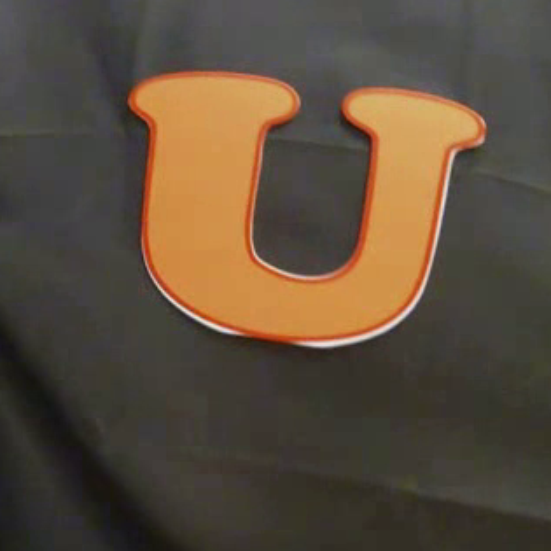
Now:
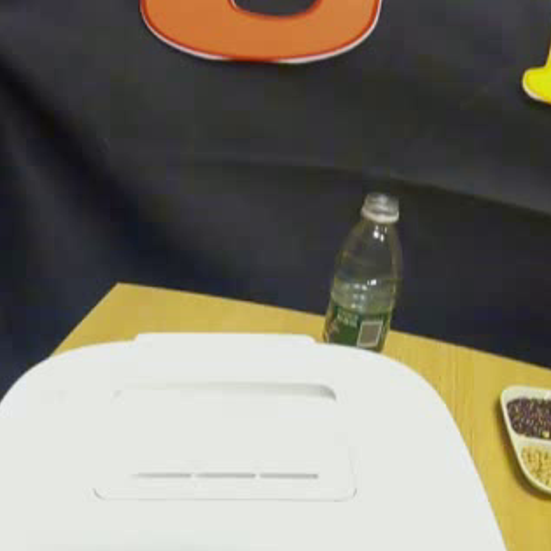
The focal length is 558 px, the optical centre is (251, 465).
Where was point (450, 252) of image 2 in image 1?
out of view
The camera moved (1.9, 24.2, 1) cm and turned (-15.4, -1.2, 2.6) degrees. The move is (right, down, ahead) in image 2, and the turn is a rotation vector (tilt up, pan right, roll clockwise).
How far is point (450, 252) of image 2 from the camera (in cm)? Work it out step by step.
Same point in image 1: out of view, so can't triangulate
Estimated depth ≈ 59.1 cm
